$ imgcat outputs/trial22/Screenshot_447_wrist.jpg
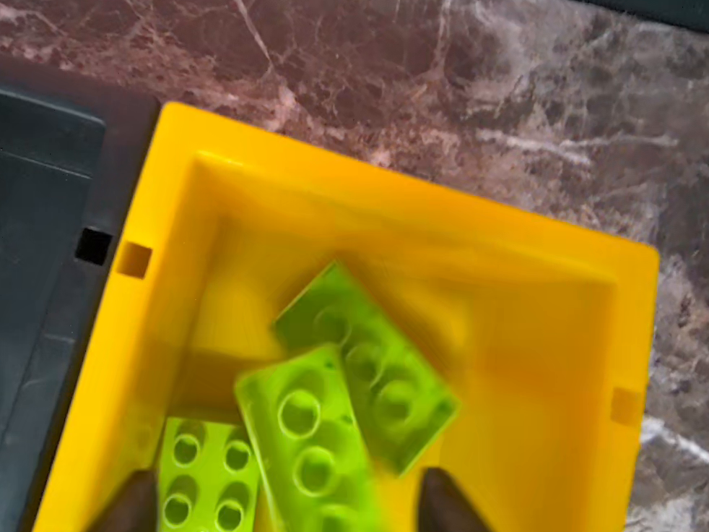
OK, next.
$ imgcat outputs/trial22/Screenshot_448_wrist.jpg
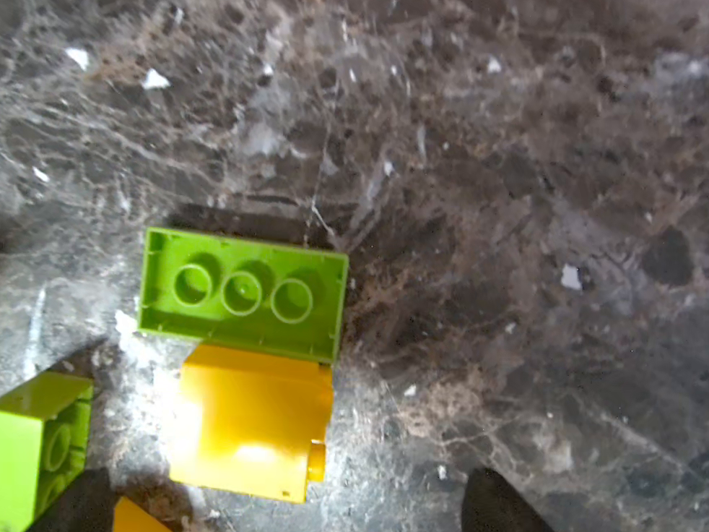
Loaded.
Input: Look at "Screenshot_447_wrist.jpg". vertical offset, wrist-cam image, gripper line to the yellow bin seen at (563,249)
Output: Shift 1.2in up to line up.
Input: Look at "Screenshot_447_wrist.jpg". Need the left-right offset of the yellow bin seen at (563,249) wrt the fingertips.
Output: Just about 2.6in right.
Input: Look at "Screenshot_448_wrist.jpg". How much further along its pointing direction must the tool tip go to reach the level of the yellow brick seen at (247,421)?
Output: Looks like 1.3in.
